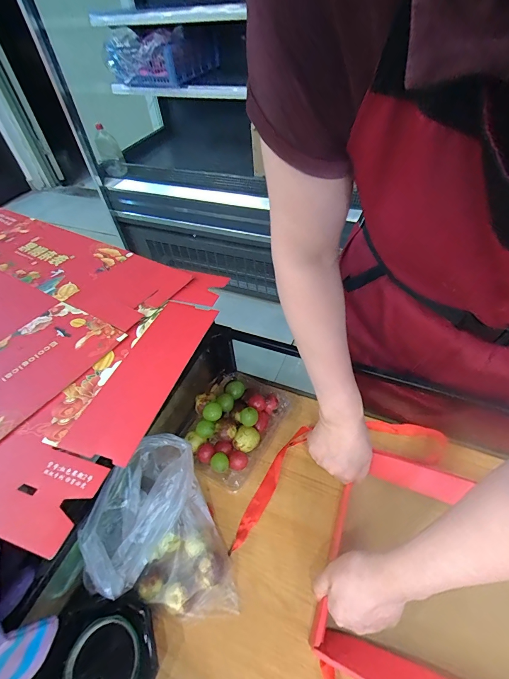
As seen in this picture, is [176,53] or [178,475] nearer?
[178,475]

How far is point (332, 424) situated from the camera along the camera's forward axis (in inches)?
17.96

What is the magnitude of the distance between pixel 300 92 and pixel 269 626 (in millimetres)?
554

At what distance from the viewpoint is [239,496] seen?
1.679ft

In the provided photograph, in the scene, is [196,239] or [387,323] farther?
[196,239]

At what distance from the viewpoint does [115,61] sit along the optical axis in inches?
56.75

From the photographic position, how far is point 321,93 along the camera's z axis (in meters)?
0.22

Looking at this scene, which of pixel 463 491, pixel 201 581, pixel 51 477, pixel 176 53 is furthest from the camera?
pixel 176 53

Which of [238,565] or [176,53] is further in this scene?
[176,53]

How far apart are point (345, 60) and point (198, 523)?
503 millimetres

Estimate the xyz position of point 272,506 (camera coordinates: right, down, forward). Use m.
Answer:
(0.027, 0.250, 0.496)

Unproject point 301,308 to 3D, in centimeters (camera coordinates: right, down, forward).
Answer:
(5.4, -3.6, 38.4)

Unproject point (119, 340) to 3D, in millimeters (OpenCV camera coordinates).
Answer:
(-176, 2, 433)

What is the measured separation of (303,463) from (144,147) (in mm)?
2041

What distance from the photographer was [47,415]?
1.179 ft

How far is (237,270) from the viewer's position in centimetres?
182.1

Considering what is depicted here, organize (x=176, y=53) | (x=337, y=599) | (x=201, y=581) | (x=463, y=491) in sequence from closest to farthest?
(x=337, y=599) < (x=201, y=581) < (x=463, y=491) < (x=176, y=53)

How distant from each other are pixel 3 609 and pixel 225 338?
1.357 ft

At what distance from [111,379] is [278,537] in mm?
320

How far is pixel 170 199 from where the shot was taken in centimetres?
160.2

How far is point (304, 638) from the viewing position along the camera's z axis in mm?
399

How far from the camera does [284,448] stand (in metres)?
0.56

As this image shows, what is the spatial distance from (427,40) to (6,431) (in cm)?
45.6
